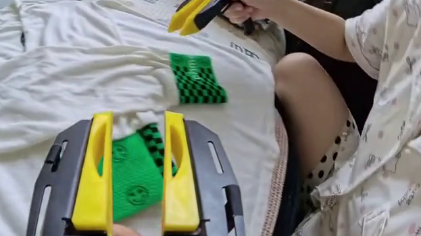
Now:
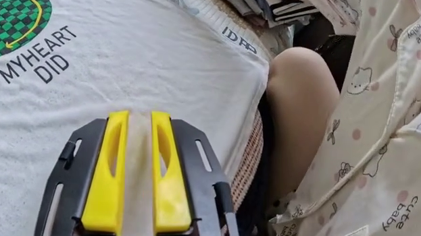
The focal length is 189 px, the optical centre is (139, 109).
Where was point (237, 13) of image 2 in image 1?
[235, 26]
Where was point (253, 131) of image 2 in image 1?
[276, 124]
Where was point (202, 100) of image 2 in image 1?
[236, 112]
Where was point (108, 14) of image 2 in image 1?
[144, 59]
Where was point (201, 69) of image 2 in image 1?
[228, 88]
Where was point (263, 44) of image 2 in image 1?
[263, 48]
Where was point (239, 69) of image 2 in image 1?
[253, 79]
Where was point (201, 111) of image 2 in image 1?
[238, 121]
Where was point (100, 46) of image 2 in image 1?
[152, 89]
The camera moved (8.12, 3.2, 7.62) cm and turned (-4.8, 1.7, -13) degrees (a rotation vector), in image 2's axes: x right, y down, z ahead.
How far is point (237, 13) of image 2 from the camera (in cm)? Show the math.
In image 1: (235, 26)
Lens distortion: too large to triangulate
Estimated depth ≈ 49.0 cm
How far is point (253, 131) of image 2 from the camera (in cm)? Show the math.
In image 1: (276, 124)
Lens distortion: too large to triangulate
Estimated depth ≈ 28.3 cm
